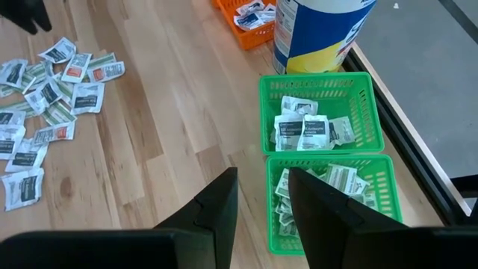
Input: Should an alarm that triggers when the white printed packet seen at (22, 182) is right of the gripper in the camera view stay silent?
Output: yes
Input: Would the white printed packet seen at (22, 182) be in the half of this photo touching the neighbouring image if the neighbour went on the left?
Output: yes
